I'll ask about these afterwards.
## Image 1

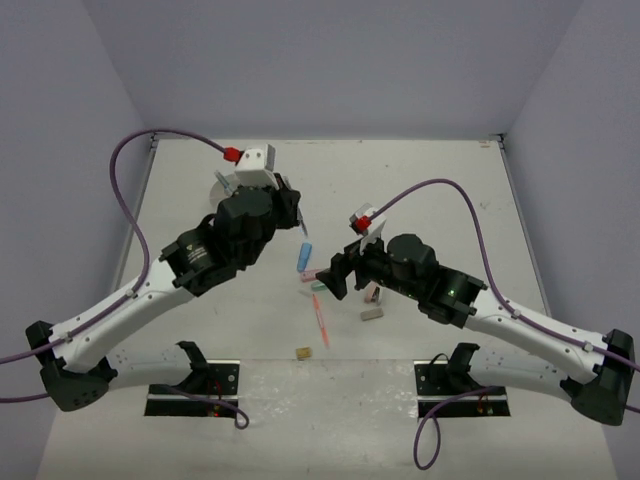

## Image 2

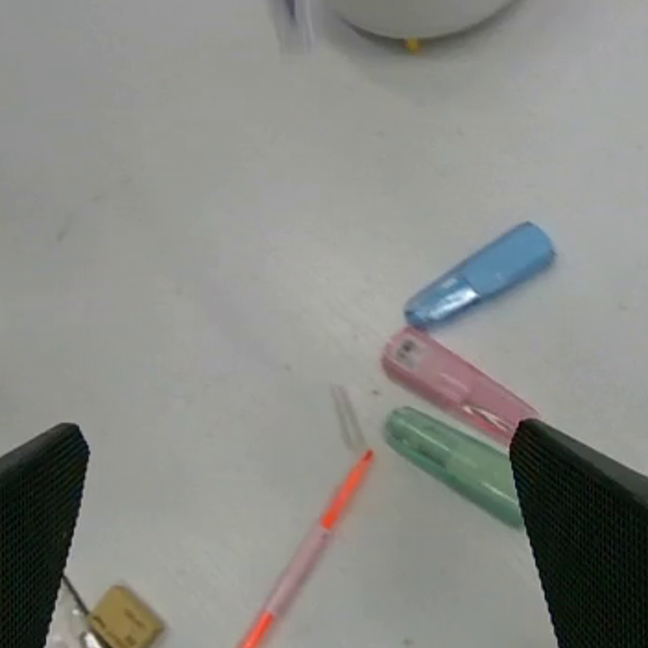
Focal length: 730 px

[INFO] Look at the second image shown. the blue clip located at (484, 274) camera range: 15.0 inches
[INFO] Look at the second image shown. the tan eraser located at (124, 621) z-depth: 14.1 inches
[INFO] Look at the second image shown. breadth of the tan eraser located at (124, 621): 1.4 inches
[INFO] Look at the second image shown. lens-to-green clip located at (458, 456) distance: 13.8 inches
